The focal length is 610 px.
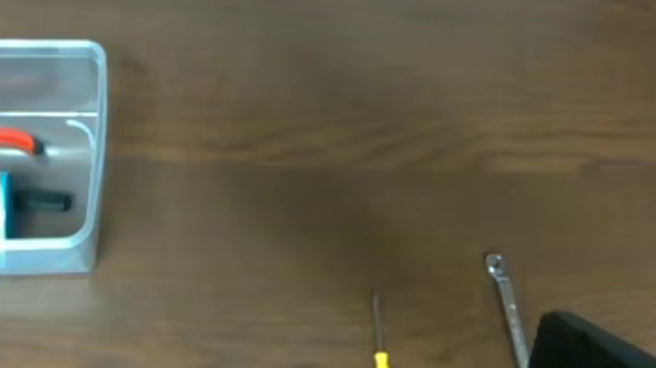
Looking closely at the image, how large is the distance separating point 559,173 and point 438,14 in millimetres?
219

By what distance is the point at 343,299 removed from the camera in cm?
53.5

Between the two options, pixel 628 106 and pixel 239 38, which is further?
pixel 628 106

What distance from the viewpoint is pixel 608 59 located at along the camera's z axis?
2.370ft

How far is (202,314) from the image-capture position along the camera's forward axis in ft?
1.654

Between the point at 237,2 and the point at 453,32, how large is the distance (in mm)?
244

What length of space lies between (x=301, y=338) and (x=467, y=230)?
7.35 inches

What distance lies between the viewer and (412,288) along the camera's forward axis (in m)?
0.552

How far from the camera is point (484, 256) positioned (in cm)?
58.0

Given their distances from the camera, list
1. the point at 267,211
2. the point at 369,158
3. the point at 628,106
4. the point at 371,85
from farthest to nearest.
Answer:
the point at 628,106 > the point at 371,85 > the point at 369,158 > the point at 267,211

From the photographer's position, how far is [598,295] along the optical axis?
584 millimetres

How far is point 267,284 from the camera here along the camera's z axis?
0.527 meters

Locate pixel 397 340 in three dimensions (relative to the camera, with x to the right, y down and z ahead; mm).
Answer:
(55, 129, 529)

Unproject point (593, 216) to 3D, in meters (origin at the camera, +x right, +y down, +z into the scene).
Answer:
(0.246, 0.029, 0.622)

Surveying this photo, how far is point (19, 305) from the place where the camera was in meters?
0.475

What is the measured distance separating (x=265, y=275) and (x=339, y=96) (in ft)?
0.674

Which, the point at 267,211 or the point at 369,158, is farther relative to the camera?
the point at 369,158

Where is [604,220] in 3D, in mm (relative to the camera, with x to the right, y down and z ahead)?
(255, 33, 622)

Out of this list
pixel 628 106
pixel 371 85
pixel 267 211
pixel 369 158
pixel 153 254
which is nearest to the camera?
pixel 153 254

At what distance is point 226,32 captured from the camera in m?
0.642

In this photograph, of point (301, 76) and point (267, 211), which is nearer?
point (267, 211)

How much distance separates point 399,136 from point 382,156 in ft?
0.102

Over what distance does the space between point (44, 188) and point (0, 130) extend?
0.072 m
